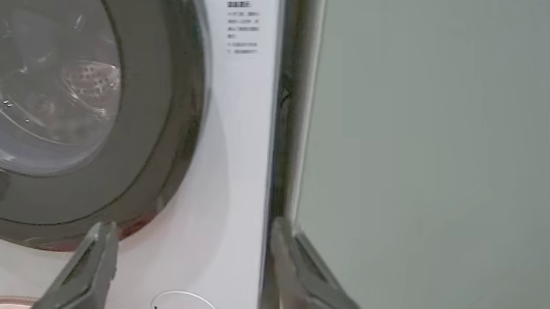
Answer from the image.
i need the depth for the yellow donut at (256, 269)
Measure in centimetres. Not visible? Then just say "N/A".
N/A
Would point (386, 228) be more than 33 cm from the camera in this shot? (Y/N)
Y
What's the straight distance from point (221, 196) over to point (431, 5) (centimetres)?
28.8 cm
